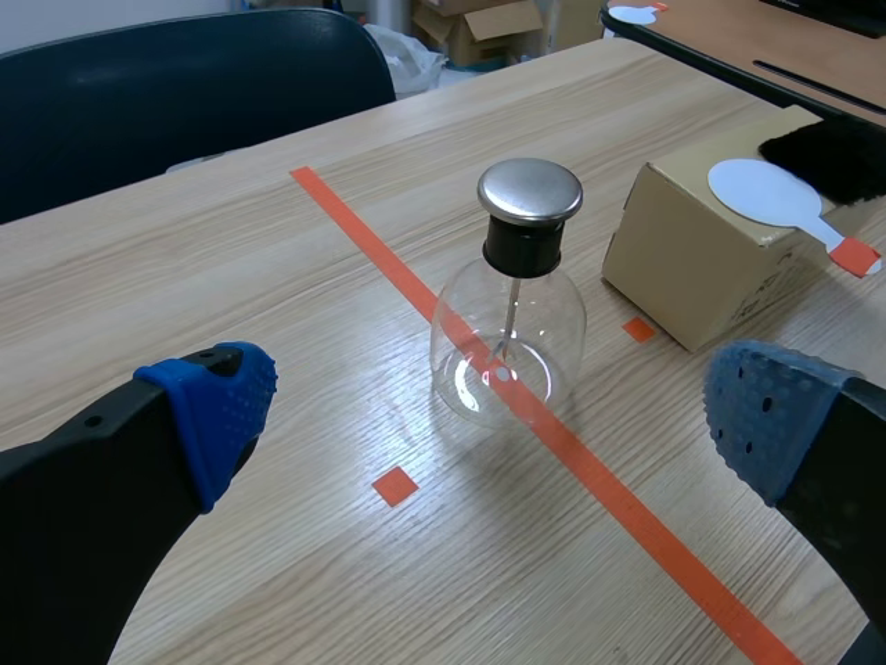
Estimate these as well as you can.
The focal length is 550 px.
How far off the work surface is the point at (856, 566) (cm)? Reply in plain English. It's 22.6cm up.
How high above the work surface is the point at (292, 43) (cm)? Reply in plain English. It's 4.7cm up.
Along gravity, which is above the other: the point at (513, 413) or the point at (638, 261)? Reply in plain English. The point at (638, 261) is higher.
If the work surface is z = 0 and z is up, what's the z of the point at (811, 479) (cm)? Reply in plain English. Its height is 23.2cm.
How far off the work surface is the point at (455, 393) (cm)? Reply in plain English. Its height is 2.4cm.
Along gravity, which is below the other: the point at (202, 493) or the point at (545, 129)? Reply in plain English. It's the point at (545, 129).
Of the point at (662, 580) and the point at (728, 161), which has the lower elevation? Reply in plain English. The point at (662, 580) is lower.
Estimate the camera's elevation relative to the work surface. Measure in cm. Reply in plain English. The camera is at 30.3cm.
